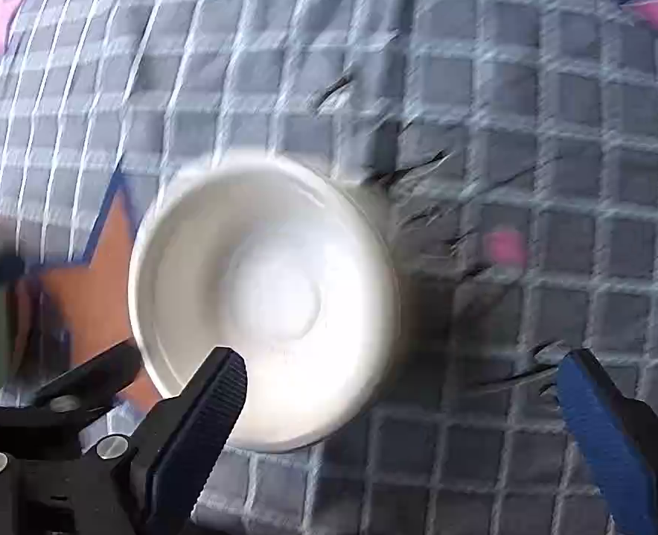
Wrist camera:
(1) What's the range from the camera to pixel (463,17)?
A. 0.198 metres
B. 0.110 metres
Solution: A.
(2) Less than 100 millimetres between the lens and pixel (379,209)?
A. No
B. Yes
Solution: A.
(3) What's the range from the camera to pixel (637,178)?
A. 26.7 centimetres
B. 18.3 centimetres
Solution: B.
